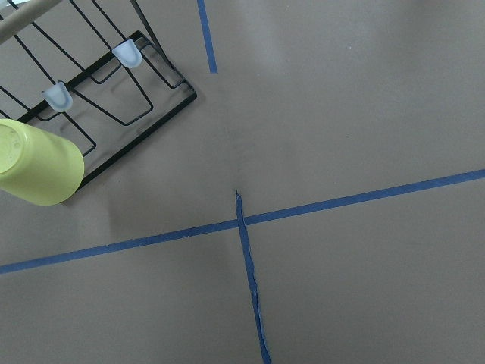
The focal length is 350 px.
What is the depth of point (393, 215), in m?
0.408
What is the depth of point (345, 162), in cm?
43.0
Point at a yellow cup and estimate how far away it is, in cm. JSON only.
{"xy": [41, 163], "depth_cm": 31.4}
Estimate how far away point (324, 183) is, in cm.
42.6
